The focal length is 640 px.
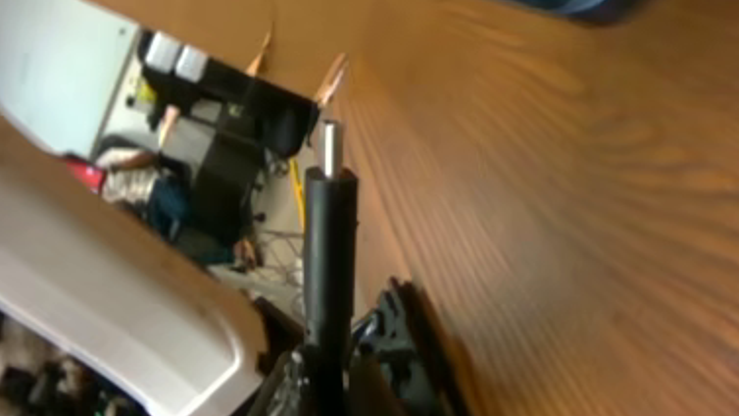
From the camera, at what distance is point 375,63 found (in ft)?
2.463

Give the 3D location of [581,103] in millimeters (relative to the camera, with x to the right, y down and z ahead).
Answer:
(136, -68, 410)

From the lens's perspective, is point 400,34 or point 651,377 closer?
point 651,377

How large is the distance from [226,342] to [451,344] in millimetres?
199

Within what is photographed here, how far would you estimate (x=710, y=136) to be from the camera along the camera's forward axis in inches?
12.54

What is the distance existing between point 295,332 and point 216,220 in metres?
3.460

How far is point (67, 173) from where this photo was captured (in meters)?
0.273

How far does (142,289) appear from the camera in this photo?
0.935ft

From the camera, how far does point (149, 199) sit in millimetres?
3615

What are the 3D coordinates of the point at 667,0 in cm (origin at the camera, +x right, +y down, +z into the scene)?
(17.4, -12.1, 36.8)

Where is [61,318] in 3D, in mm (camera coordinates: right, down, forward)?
(-134, 48, 276)

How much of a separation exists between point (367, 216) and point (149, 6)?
0.383 metres

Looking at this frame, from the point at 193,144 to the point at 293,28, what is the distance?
3.010 m

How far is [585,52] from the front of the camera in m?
0.419

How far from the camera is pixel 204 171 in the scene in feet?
12.036

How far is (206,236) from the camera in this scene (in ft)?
12.060

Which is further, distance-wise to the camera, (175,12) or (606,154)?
(175,12)

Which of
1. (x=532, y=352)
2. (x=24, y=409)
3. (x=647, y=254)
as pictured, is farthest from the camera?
(x=24, y=409)

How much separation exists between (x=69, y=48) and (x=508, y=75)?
3.674m

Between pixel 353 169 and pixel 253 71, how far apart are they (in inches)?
9.02

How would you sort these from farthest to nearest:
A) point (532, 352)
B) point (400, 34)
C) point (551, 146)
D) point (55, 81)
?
point (55, 81)
point (400, 34)
point (551, 146)
point (532, 352)

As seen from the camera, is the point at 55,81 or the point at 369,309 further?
the point at 55,81

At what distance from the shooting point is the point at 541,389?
372 mm
